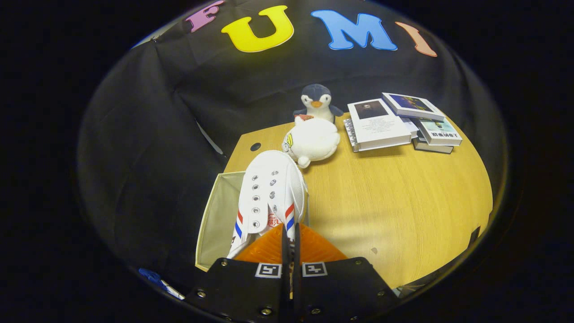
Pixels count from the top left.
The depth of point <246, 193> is 16 cm.
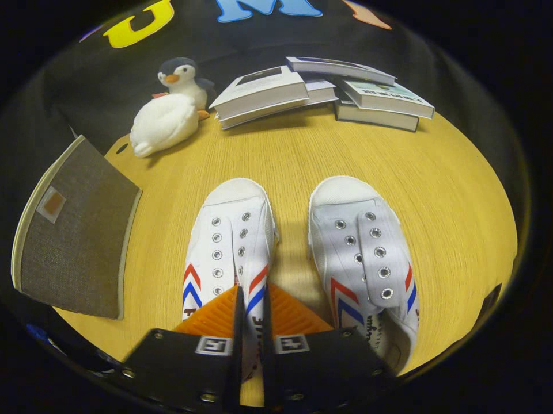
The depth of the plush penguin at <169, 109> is 28 cm.
